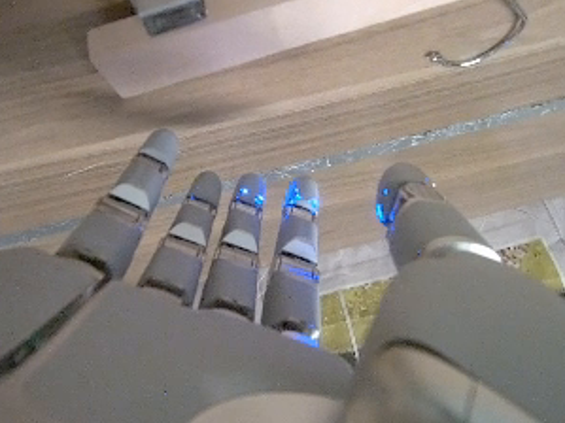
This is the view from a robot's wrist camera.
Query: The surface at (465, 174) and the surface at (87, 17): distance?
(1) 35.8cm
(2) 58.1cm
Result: 1
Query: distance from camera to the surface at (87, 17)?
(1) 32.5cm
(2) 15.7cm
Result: 2
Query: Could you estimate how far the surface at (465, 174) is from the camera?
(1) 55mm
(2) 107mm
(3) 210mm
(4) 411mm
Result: 4
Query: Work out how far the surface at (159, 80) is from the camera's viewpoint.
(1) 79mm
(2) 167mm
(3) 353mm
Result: 2
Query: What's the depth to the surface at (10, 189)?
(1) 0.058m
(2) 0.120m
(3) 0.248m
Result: 3
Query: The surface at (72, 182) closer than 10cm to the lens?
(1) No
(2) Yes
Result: 1
